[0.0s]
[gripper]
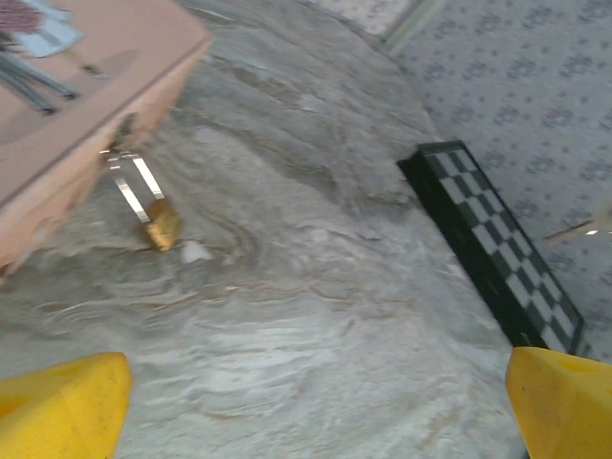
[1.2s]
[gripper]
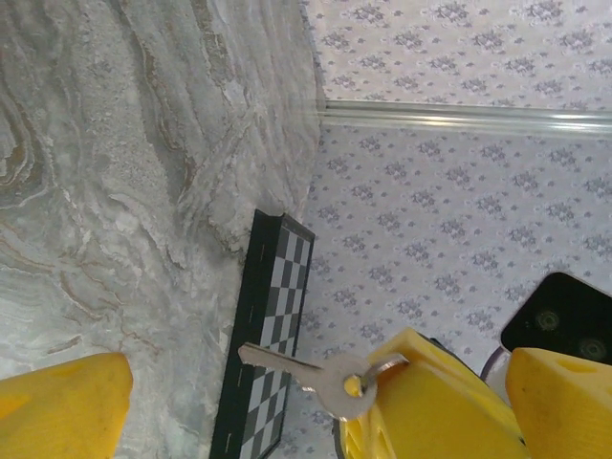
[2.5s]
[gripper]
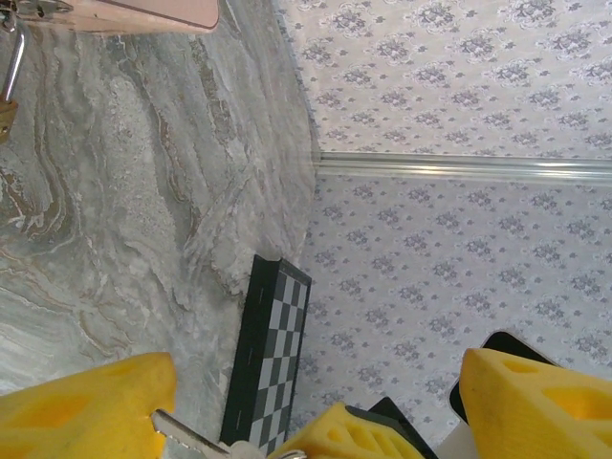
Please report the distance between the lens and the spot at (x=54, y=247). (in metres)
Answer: About 0.237 m from the camera.
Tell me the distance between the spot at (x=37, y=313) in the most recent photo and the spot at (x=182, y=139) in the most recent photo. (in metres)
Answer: Just about 0.193 m.
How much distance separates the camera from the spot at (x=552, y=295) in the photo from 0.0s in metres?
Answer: It's about 0.557 m away.
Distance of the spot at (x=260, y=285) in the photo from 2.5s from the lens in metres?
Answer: It's 0.524 m away.
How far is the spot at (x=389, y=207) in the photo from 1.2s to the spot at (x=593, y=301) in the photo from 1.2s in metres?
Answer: Best guess: 0.662 m.
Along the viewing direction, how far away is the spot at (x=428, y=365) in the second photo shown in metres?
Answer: I'd say 0.094 m.
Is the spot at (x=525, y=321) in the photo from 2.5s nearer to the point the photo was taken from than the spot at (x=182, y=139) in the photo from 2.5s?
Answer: no
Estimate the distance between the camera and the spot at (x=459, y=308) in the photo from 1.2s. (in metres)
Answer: Close to 0.713 m.
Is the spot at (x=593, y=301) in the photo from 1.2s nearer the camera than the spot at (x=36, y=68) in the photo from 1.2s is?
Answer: yes
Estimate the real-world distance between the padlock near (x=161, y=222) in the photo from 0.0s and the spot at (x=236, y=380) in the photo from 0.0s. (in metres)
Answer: It's about 0.115 m.
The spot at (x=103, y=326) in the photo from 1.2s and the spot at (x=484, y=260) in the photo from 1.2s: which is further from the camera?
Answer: The more distant is the spot at (x=484, y=260) in the photo from 1.2s.
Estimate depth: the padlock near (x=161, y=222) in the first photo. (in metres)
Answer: It's roughly 0.246 m from the lens.
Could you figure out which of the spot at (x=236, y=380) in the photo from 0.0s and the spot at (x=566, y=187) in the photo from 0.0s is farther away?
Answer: The farther one is the spot at (x=566, y=187) in the photo from 0.0s.
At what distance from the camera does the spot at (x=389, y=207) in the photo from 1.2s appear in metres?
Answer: Estimated at 0.798 m.
